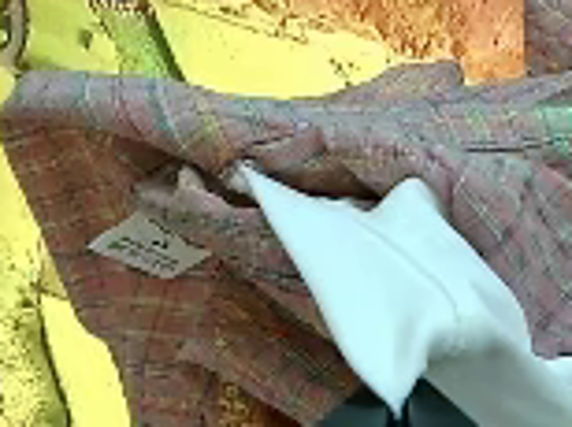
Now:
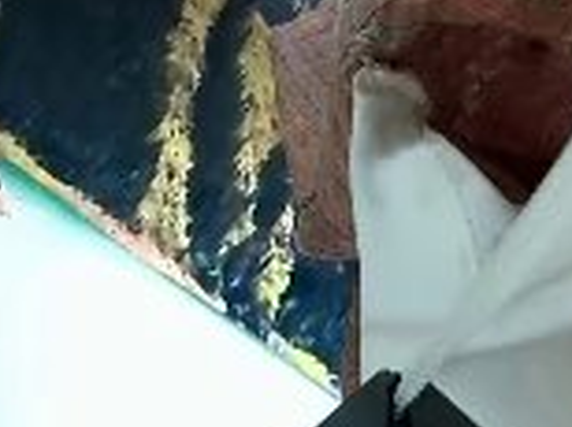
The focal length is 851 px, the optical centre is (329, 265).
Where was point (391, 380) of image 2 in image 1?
on the gripper
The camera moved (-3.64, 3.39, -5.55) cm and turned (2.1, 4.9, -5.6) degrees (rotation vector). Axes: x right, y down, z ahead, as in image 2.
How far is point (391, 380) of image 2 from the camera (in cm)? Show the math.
In image 1: it moves with the camera, so can't triangulate
Estimated depth ≈ 15.6 cm
